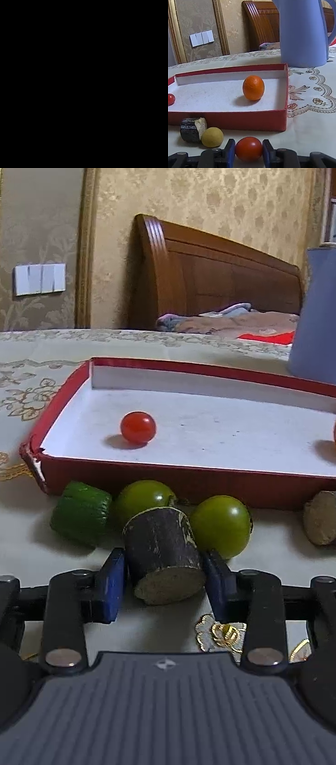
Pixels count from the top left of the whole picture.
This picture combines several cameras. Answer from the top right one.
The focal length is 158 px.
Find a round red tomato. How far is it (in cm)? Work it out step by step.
Position in the image: (249, 149)
Edges: (249, 136), (249, 161)
Span in the image = 161 - 136 = 25 px
True span: about 2.2 cm
Depth = focal length * true span / span in the image = 158 * 2.2 / 25 = 13.9 cm
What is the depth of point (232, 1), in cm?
110.8
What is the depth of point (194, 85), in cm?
41.3
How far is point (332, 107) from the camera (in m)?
0.231
